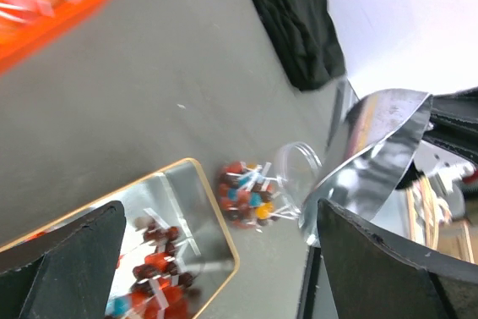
Left or right of the claw is the shiny metal scoop?
Right.

In the approach direction, what's the distance between the fingertips and the shiny metal scoop?
28 mm.

